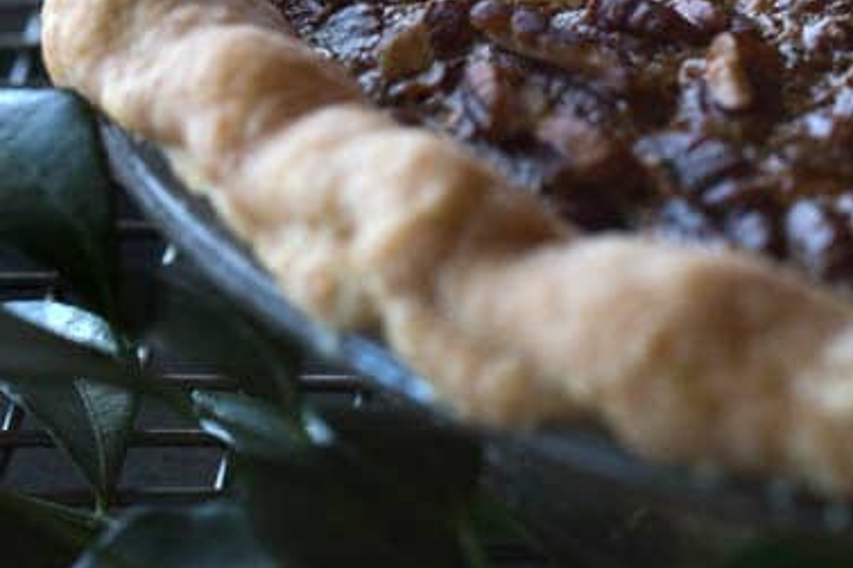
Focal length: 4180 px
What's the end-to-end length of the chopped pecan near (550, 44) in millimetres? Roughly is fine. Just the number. 25
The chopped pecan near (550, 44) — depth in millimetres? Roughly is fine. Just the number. 610
